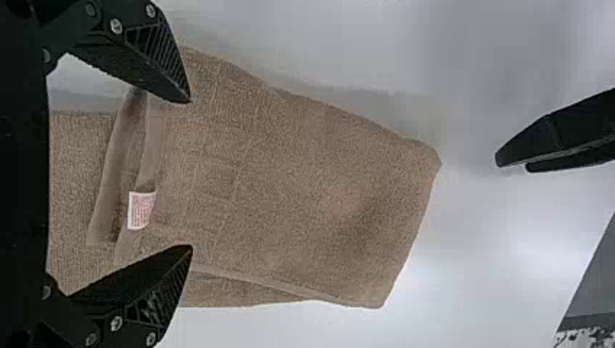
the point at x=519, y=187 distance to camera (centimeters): 34
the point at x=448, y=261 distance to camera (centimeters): 35
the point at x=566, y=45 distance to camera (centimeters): 29
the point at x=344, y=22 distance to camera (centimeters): 23
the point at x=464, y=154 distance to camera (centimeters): 30
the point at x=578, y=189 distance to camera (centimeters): 36
